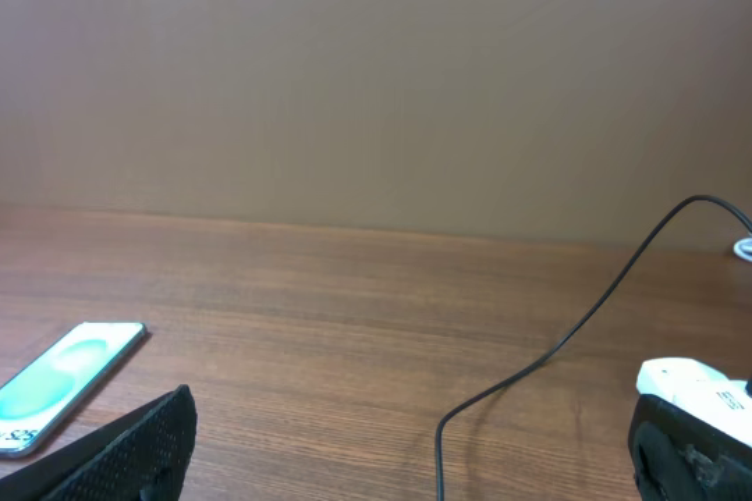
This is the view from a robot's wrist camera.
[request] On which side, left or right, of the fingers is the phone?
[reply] The phone? left.
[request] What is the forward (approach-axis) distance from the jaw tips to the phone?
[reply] Approximately 17.5cm.
